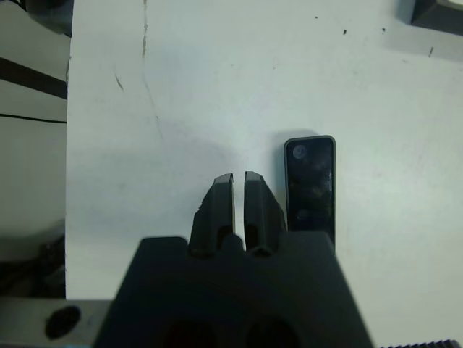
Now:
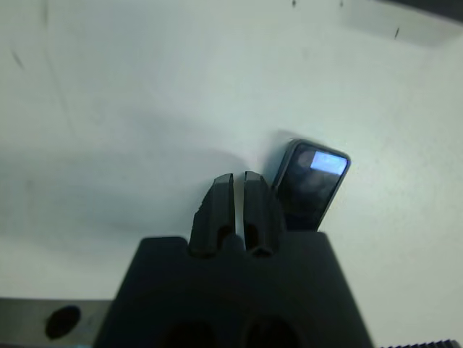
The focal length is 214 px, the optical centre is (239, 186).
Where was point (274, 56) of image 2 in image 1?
[328, 74]
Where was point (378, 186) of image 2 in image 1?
[422, 181]
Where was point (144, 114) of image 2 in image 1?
[219, 124]
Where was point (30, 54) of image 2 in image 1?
[130, 78]
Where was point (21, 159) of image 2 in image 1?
[114, 162]
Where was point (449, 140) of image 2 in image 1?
out of view
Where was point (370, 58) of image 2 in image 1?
[409, 72]
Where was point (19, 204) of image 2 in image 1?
[107, 200]
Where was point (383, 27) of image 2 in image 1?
[419, 47]
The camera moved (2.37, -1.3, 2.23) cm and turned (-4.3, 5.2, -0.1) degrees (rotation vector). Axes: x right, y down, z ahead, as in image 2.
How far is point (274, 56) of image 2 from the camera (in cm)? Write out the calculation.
Match in image 1: (328, 74)
Lens distortion: small
Without the rotation = (328, 74) rotated by (4.3, -5.2, 0.1) degrees = (309, 57)
Shift in x = 309 − 274 = 35 px
Pixels from centre = 309 − 239 = 70 px
Depth = (focal length × move right − pixels from centre × move ahead) / shift = (214 × 2.37 − 70 × 2.23) / 35 = (507.18 − 156.1) / 35 = 351.08 / 35 = 10.0 cm
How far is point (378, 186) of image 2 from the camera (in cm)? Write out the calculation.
Match in image 1: (422, 181)
Lens distortion: small
Without the rotation = (422, 181) rotated by (4.3, -5.2, 0.1) degrees = (391, 166)
Shift in y = 166 − 186 = -20 px
Pixels from centre = 166 − 186 = -20 px
Depth = (focal length × move down − pixels from centre × move ahead) / shift = (214 × (-1.3) − (-20) × 2.23) / (-20) = (-278.2 − (-44.6)) / (-20) = -233.6 / (-20) = 11.7 cm
